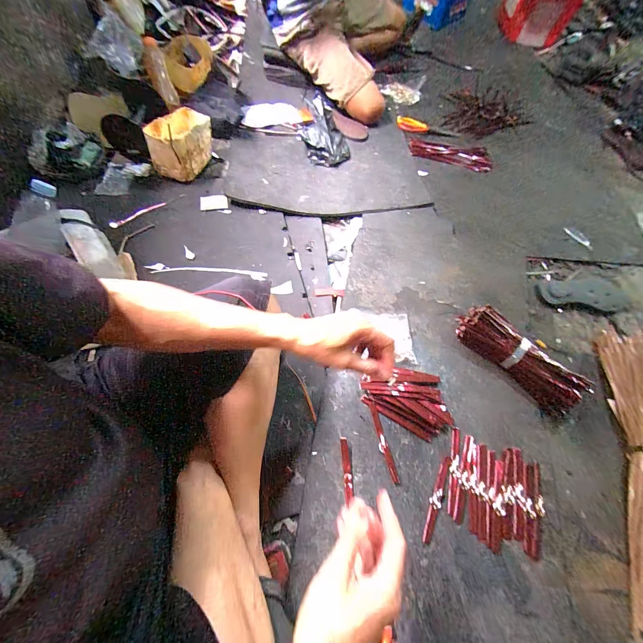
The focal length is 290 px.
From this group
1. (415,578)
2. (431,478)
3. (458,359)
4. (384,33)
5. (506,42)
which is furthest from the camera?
(506,42)

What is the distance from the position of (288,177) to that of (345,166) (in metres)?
0.203

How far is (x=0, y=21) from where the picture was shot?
2.127ft

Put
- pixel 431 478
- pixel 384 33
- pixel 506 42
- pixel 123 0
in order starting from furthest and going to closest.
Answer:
pixel 506 42 → pixel 384 33 → pixel 123 0 → pixel 431 478

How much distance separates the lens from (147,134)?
2.304 feet

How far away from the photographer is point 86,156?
0.755 metres

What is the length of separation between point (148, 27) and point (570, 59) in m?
1.763

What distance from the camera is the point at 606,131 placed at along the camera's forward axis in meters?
1.106

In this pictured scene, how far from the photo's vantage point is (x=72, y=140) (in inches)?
28.88

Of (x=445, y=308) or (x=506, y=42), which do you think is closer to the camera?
(x=445, y=308)

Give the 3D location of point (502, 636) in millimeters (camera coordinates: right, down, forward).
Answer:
(262, 456, 421)

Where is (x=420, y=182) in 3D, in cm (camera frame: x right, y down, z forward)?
(31.6, -44.5, 93.6)

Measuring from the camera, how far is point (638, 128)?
1097 millimetres

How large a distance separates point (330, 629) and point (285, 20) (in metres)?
1.498

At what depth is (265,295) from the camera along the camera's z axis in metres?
0.453

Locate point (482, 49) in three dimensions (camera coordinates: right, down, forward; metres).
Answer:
(0.773, -1.313, 1.416)

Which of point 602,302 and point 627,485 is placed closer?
point 627,485

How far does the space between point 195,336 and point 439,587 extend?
51.6cm

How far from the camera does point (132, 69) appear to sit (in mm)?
898

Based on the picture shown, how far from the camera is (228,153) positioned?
36.34 inches

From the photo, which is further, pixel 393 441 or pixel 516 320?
pixel 516 320

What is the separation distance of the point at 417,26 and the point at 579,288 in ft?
4.228

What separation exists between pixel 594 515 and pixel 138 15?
1.755 metres
